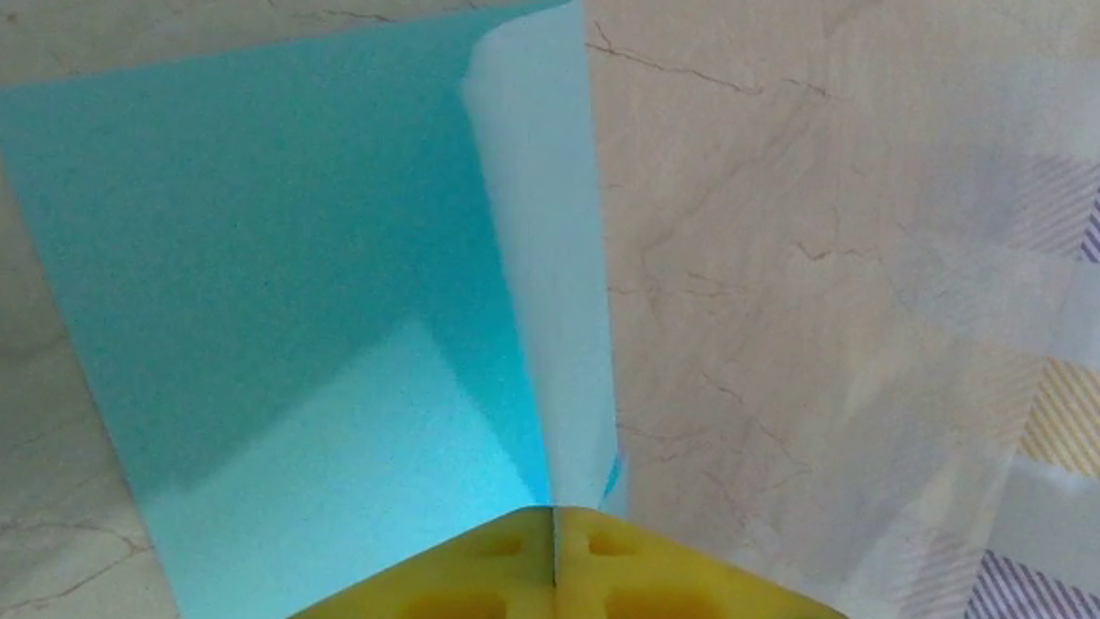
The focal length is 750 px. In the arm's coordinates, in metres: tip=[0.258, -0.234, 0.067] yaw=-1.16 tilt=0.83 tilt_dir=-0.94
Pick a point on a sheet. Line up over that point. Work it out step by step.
Sheet: at (294, 247)
Where the gripper would land: (344, 425)
Gap right in the image ~ -0.006 m
Gap up in the image ~ 0.032 m
Image right, in the arm's axes = (cos(yaw), sin(yaw)) = (cos(-1.16), sin(-1.16)) = (0.399, -0.917)
Image up, in the arm's axes = (-sin(yaw), cos(yaw)) = (0.917, 0.399)
Move = gap right * image right + gap up * image up = -0.006 * (0.399, -0.917) + 0.032 * (0.917, 0.399) = (0.027, 0.018) m
Goal = tip + move = (0.258, -0.234) + (0.027, 0.018) = (0.285, -0.216) m
Distance to move = sqrt(0.027**2 + 0.018**2) = 0.032 m
Lined up to begin with (within 0.02 m)? 0.032 >= 0.02, so no
